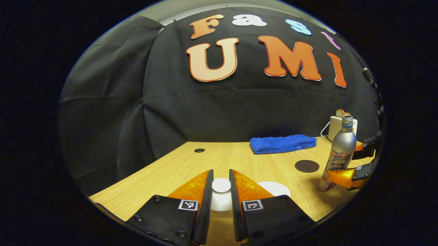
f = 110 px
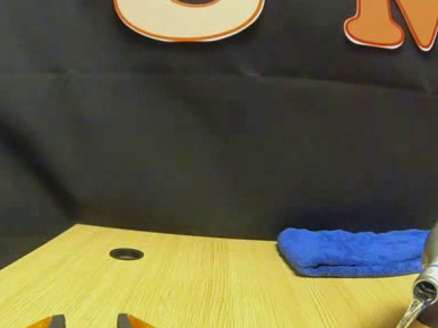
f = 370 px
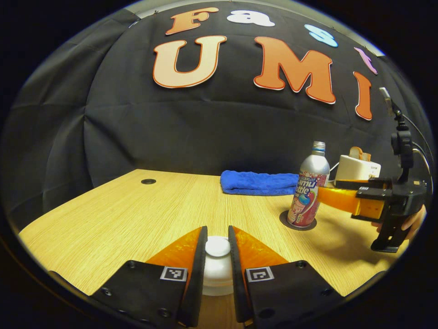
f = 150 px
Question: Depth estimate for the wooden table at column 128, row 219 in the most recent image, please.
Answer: around 25.1 centimeters

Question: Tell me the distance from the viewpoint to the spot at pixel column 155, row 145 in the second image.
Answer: around 66.6 centimeters

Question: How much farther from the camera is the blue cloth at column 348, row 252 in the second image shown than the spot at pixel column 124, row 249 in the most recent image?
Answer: 41.3 centimeters

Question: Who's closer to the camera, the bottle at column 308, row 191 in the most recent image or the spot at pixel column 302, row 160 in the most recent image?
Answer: the bottle at column 308, row 191 in the most recent image

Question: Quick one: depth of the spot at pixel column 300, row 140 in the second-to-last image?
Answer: around 65.1 centimeters

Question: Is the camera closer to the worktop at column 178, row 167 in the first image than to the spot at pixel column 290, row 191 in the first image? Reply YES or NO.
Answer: NO

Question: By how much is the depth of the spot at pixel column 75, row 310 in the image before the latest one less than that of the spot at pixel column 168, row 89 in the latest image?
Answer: 13.1 centimeters

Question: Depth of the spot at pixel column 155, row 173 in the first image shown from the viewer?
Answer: around 30.7 centimeters

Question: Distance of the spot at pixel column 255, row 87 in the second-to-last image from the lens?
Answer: around 63.4 centimeters

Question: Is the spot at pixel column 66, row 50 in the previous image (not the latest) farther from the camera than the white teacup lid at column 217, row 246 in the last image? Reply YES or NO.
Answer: YES

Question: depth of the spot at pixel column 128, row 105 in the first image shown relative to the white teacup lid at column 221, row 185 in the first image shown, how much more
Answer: around 36.2 centimeters

